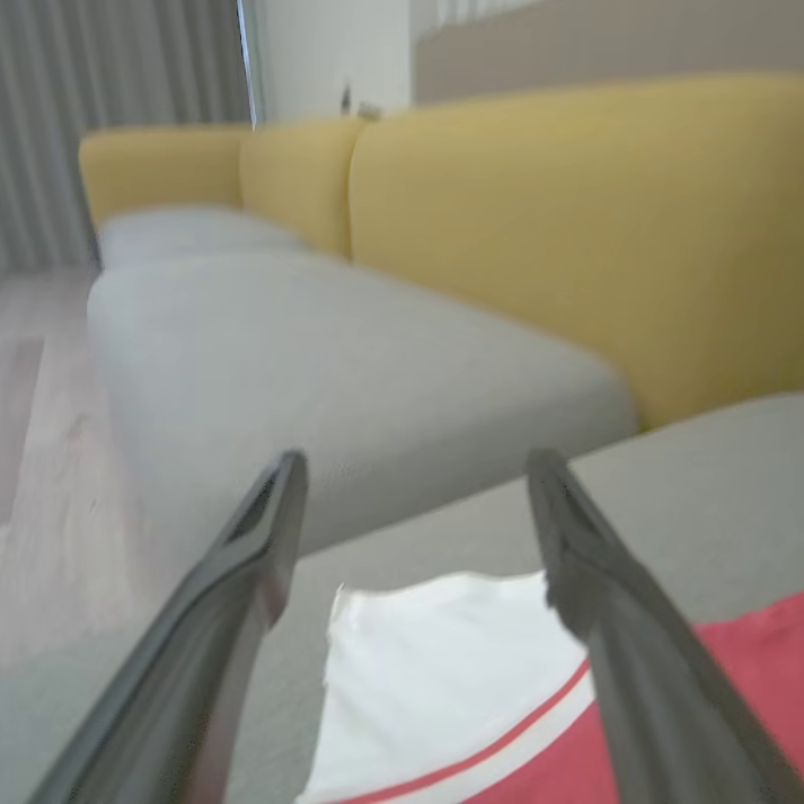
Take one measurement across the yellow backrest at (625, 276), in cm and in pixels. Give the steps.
Real size ≈ 46.4 cm
Edge pixels: (605, 85), (640, 410)
Size in the image = sqrt((640 - 605)^2 + (410 - 85)^2) = 327 px
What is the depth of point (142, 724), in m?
0.060
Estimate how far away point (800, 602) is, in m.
0.269
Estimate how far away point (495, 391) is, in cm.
61.7
